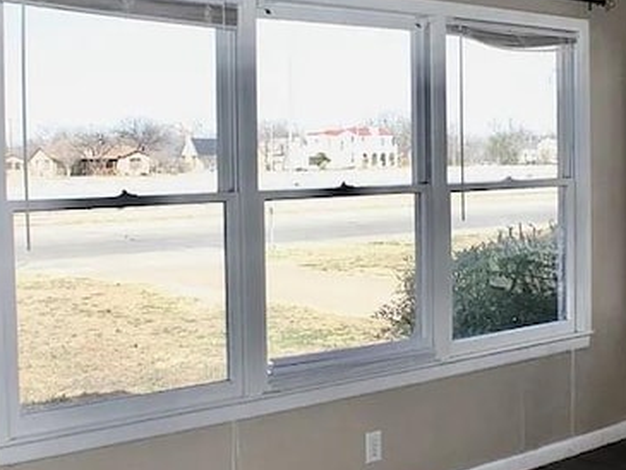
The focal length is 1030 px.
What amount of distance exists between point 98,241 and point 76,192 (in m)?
0.18

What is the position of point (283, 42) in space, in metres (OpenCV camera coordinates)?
(-0.11, -0.74, 3.92)

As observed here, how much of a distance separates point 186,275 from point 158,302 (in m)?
0.14

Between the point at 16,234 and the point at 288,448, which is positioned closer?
the point at 16,234

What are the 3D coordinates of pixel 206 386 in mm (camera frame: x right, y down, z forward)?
(-381, 547, 3791)

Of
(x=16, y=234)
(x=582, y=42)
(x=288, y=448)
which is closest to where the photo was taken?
(x=16, y=234)

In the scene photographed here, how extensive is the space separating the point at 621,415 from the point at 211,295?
2.53m

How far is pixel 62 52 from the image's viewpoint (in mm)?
3408

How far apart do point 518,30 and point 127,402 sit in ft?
7.98

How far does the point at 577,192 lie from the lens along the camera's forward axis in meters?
4.96

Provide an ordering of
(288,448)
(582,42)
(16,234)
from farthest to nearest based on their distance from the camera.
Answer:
(582,42), (288,448), (16,234)

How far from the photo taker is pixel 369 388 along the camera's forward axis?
4174 millimetres

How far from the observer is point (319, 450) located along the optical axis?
407cm

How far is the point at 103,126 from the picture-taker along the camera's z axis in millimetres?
3517

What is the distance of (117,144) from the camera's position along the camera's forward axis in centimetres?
355

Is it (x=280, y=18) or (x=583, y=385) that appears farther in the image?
(x=583, y=385)

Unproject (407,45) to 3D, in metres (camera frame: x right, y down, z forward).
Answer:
(0.40, -0.80, 4.29)

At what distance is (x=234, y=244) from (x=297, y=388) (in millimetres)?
615

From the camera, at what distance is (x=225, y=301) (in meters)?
3.84

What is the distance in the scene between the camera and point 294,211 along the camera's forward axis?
158 inches

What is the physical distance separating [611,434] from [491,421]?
898 mm

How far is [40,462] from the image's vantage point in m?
3.41
